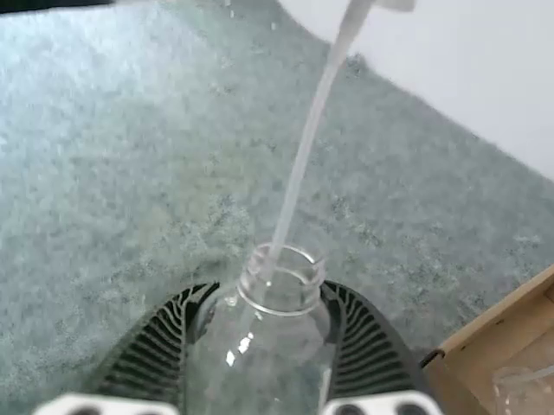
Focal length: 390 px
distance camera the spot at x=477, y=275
304 mm

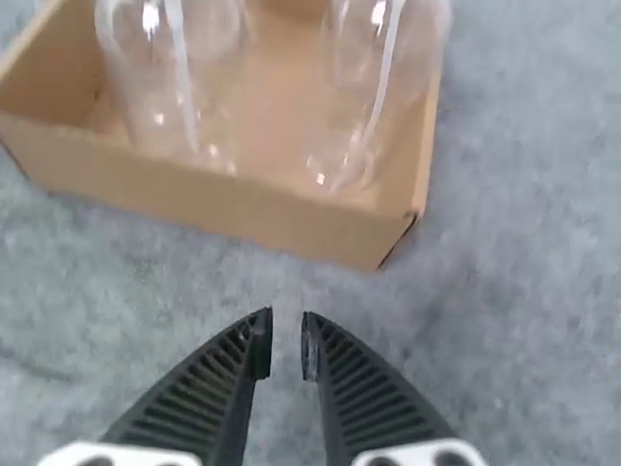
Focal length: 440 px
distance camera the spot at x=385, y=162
210 mm

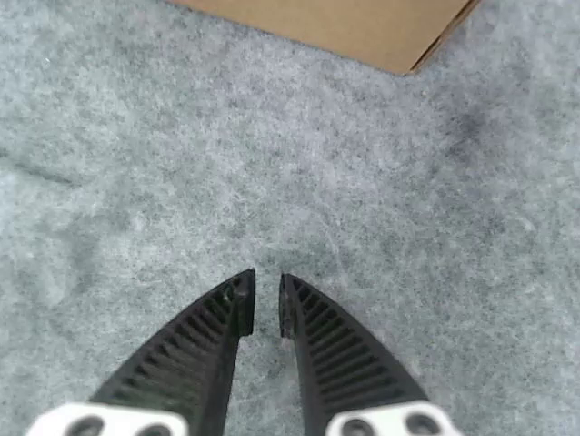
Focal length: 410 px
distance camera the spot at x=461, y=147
172 mm

